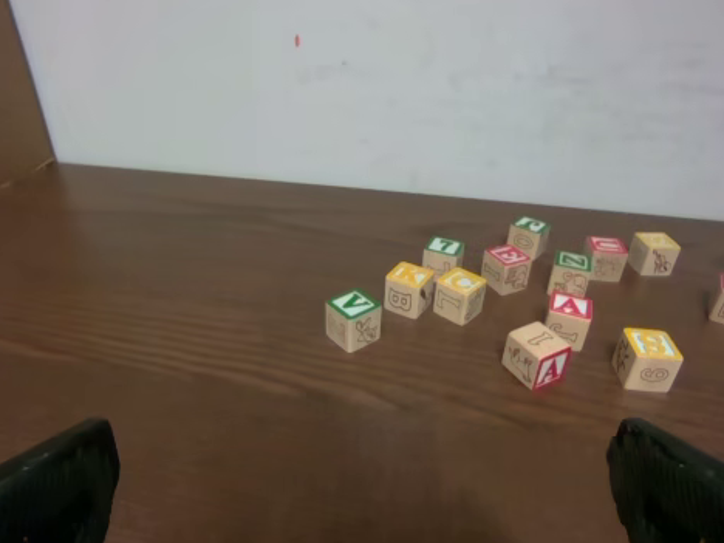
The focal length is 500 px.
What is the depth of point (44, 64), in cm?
62.4
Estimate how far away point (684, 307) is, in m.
0.424
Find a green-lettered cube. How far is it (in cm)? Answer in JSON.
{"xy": [570, 277], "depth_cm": 41.8}
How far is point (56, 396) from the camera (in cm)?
32.2
